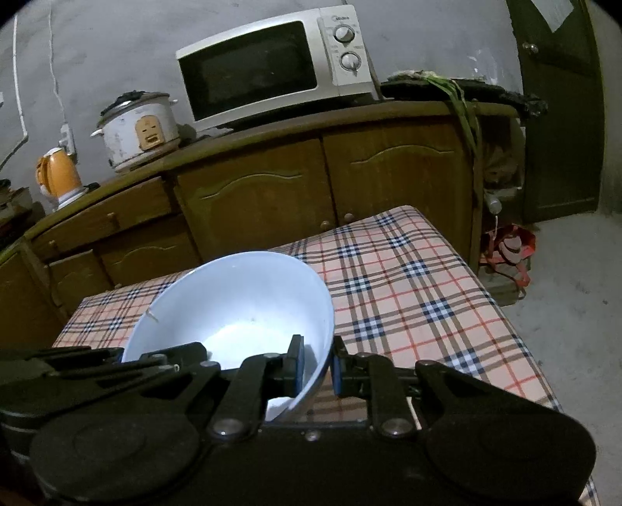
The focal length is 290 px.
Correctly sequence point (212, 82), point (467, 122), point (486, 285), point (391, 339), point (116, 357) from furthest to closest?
point (486, 285) → point (212, 82) → point (467, 122) → point (391, 339) → point (116, 357)

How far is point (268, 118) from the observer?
662 mm

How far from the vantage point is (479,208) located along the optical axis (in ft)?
2.259

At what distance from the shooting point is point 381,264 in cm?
49.7

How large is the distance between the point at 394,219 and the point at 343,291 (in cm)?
25.2

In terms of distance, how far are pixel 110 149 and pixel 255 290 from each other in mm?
925

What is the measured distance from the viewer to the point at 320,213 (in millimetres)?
695

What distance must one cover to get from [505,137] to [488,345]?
101.9 centimetres

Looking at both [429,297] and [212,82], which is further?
[212,82]

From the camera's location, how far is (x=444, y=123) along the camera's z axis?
0.561 m

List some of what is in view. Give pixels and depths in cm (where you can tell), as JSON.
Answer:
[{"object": "orange kettle", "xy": [58, 175]}, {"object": "microwave", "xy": [272, 66], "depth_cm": 56.3}, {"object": "dark door", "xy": [560, 117]}, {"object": "wooden cabinet", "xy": [350, 187], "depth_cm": 65.9}, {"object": "rice cooker", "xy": [138, 130], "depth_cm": 70.2}]

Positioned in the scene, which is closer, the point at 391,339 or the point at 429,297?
the point at 391,339

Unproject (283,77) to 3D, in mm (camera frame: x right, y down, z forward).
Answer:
(-68, -468, 578)

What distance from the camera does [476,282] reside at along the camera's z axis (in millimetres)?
396

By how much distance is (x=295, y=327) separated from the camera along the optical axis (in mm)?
170

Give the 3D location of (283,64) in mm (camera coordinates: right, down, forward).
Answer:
(-68, -497, 560)

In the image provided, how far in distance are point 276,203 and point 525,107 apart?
2.274 feet

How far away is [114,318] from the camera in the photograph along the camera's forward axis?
0.528m
